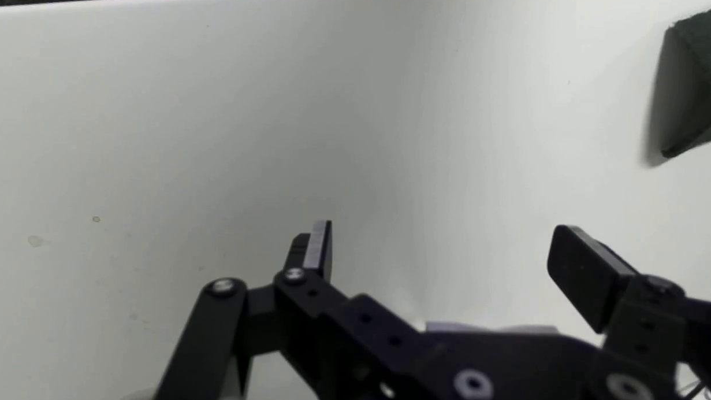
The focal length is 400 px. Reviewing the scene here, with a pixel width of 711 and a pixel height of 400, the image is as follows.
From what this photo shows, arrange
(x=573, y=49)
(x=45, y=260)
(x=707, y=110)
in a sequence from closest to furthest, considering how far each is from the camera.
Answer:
(x=45, y=260), (x=573, y=49), (x=707, y=110)

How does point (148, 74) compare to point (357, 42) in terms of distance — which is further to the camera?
point (357, 42)

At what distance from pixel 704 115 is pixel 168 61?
0.43 metres

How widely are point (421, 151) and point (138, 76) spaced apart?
0.20 m

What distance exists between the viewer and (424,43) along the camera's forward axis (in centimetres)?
27.7

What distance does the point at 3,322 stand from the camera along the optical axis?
0.28 meters

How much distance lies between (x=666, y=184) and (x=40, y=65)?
0.52 meters

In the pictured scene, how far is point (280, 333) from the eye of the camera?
0.12 metres

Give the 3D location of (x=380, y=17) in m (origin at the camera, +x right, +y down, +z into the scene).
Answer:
(0.017, -0.121, 0.262)

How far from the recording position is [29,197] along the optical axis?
0.25 meters

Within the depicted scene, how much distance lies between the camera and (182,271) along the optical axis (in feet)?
0.98

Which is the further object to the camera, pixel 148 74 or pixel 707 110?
pixel 707 110

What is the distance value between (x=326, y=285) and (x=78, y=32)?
8.77 inches

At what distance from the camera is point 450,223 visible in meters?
0.34

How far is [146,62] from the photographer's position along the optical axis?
0.24m

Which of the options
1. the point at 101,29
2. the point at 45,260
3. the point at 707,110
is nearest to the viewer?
the point at 101,29

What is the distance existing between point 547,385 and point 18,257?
32.3 cm

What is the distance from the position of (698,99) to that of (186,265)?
1.507 feet

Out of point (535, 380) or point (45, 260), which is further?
point (45, 260)

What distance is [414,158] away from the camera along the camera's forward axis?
1.019 feet

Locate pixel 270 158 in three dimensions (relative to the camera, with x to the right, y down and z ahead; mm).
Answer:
(-61, -30, 281)

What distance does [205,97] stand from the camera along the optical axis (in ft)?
0.83

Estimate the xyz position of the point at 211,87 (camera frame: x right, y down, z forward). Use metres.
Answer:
(-0.093, -0.072, 0.253)
